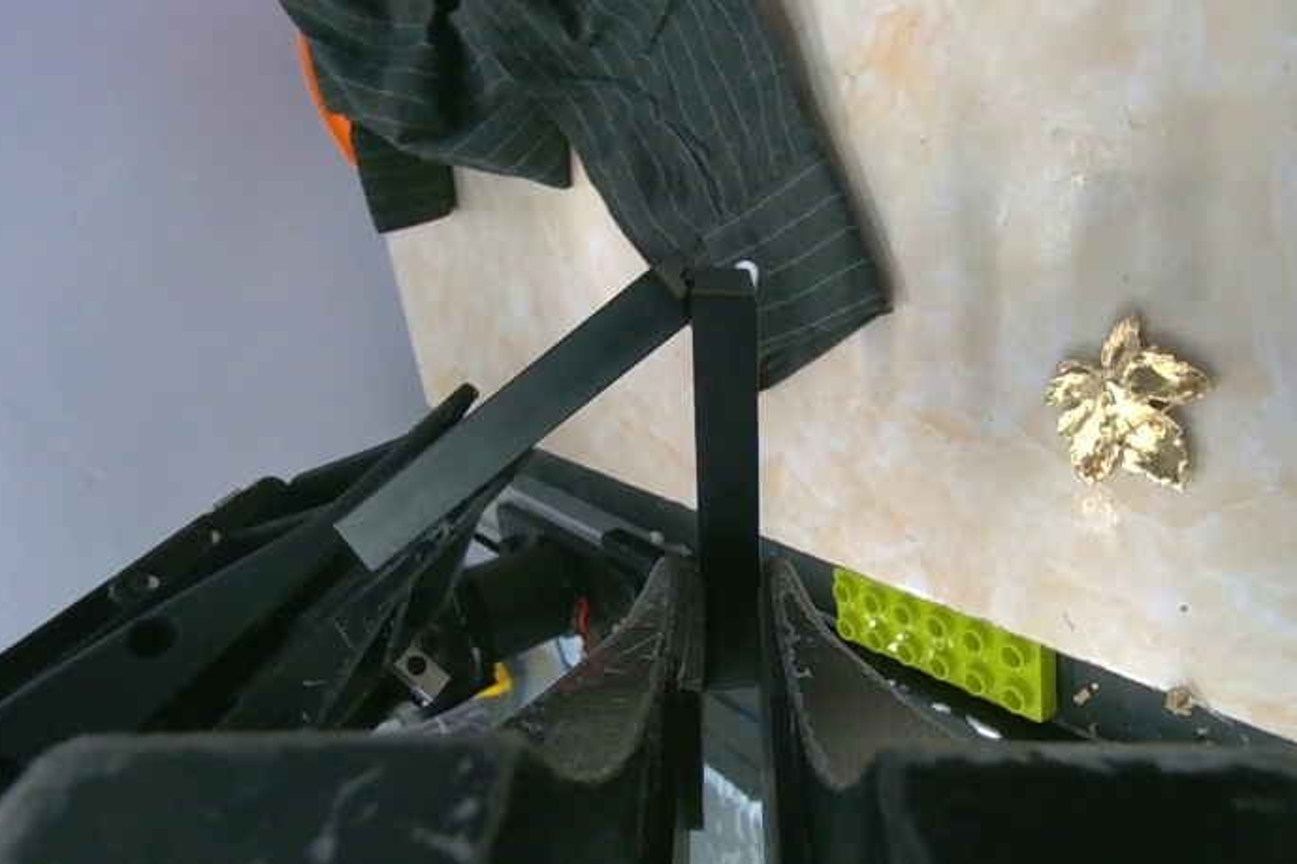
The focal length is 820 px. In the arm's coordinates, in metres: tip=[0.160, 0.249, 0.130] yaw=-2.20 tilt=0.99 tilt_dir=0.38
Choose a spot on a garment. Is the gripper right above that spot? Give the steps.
Garment: pixel (486, 83)
Where the gripper would land: (1086, 430)
Gap right in the picture ≈ -0.286 m
Gap up in the picture ≈ 0.086 m
Picture right, in the arm's axes = (cos(yaw), sin(yaw)) = (cos(-2.20), sin(-2.20)) = (-0.589, -0.808)
Picture up, in the arm's axes = (-sin(yaw), cos(yaw)) = (0.808, -0.589)
Move = gap right * picture right + gap up * picture up = -0.286 * (-0.589, -0.808) + 0.086 * (0.808, -0.589) = (0.238, 0.180) m
Goal = tip + move = (0.160, 0.249) + (0.238, 0.180) = (0.398, 0.429) m
Distance to move = sqrt(0.238^2 + 0.180^2) = 0.298 m
Lined up (within 0.02 m)? 0.298 >= 0.02, so no
